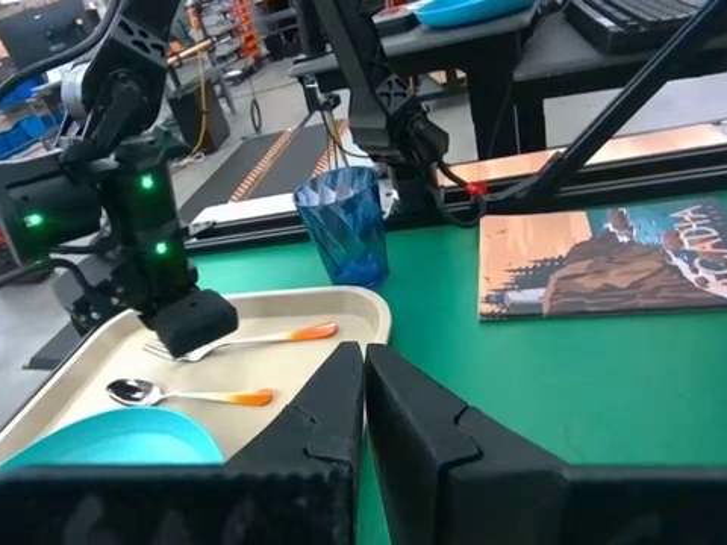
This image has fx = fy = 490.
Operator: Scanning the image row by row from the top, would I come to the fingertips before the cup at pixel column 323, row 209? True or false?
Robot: False.
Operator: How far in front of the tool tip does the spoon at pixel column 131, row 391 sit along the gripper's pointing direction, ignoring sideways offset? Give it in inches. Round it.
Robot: 13 in along the approach axis.
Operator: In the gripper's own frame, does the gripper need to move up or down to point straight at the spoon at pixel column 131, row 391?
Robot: Go down.
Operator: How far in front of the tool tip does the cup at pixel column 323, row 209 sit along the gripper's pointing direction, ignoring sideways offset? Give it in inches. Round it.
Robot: 15 in along the approach axis.
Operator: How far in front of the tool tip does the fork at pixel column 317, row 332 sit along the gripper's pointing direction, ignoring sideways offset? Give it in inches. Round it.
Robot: 13 in along the approach axis.
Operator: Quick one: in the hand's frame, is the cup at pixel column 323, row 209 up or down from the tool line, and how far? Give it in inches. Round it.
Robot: In the gripper's frame, the vertical correction needed to align with the cup at pixel column 323, row 209 is 2 in down.
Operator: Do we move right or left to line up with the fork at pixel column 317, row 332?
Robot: It's left for the fork at pixel column 317, row 332.
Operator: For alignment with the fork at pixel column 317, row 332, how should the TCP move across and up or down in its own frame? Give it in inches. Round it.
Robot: Shift 1 in to the left and 6 in down.
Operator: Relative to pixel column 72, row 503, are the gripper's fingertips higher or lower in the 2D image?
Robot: In the 2D image, the gripper's fingertips appear higher than pixel column 72, row 503.
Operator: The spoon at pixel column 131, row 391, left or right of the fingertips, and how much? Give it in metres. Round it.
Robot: Estimate: 0.20 m to the left.
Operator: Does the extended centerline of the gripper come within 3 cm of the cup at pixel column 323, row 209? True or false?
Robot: False.
